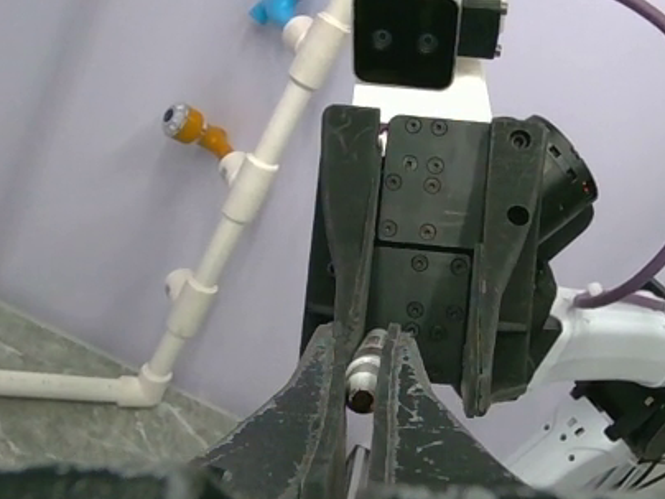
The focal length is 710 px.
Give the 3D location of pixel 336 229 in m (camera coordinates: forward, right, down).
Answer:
(0.238, 0.002, -0.006)

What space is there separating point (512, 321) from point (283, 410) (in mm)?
177

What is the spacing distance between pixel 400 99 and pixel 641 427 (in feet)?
1.30

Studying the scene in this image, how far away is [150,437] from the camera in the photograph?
79.4cm

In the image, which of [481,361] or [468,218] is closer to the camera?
[481,361]

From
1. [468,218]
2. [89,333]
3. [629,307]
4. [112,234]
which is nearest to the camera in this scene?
[468,218]

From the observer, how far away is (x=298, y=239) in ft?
2.76

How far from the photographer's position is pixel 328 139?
26.1cm

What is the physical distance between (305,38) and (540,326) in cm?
37.0

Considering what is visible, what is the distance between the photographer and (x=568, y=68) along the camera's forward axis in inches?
30.30

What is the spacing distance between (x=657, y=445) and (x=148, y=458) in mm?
508

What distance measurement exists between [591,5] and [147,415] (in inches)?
26.18

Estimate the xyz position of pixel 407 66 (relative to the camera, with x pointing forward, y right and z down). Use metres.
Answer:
(0.283, 0.030, -0.073)

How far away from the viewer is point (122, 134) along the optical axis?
2.730 ft

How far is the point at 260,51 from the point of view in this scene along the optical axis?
30.42 inches

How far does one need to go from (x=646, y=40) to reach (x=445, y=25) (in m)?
0.58

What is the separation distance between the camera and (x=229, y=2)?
29.86 inches

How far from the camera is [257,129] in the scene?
806 mm

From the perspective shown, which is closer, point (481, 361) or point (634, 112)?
point (481, 361)

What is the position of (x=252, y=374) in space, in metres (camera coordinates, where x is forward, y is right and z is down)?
(0.915, -0.099, 0.159)

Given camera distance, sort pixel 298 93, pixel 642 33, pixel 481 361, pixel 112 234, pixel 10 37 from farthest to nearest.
pixel 112 234
pixel 10 37
pixel 642 33
pixel 298 93
pixel 481 361

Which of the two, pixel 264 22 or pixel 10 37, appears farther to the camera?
pixel 10 37

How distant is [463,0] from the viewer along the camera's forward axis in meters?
0.27
